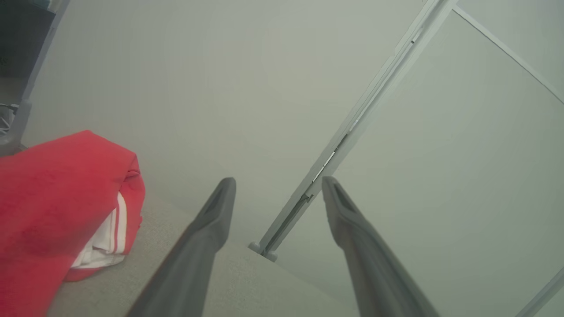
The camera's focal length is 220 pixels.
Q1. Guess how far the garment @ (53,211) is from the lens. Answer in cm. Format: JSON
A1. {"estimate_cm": 19.2}

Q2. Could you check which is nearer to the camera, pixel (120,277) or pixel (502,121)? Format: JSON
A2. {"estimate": "pixel (120,277)"}

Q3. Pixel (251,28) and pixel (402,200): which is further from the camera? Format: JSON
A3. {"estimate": "pixel (402,200)"}

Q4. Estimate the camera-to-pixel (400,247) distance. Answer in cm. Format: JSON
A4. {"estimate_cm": 75.7}

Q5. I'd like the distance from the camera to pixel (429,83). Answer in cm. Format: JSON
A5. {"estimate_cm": 65.3}

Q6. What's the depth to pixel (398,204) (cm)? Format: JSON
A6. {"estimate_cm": 73.0}

